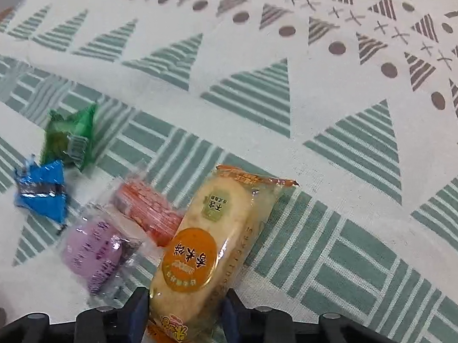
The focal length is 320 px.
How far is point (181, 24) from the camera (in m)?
0.257
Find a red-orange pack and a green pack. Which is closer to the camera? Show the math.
Red-orange pack: at (147, 211), depth ≈ 17.6 cm
Green pack: at (70, 138), depth ≈ 20.8 cm
Depths: 17.6 < 20.8
Closer to the camera: red-orange pack
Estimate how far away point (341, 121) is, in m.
0.186
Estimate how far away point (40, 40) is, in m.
0.306
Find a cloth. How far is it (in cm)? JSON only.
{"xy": [347, 151], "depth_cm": 17.9}
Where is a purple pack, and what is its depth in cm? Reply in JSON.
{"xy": [96, 257], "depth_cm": 17.6}
